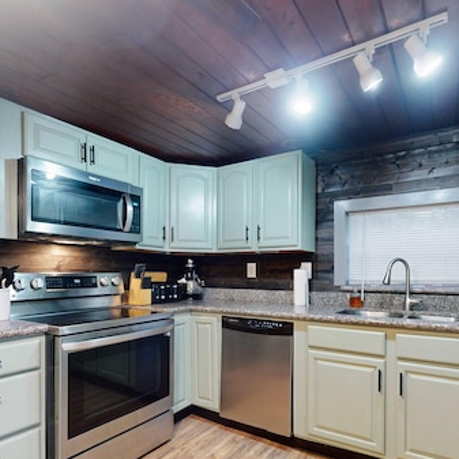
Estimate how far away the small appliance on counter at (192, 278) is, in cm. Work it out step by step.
Edges: (185, 264), (202, 297)
Physical size: about 34.5 cm
Apparent size = sqrt((202 - 185)^2 + (297 - 264)^2) = 37 px
Focal length: about 350 px
Depth = focal length * physical size / apparent size = 350 * 34.5 / 37 = 326.4 cm
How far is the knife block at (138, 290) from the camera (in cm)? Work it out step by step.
Edges: (144, 273), (144, 306)
Physical size: about 26.1 cm
Apparent size = 306 - 273 = 33 px
Depth = focal length * physical size / apparent size = 350 * 26.1 / 33 = 276.8 cm
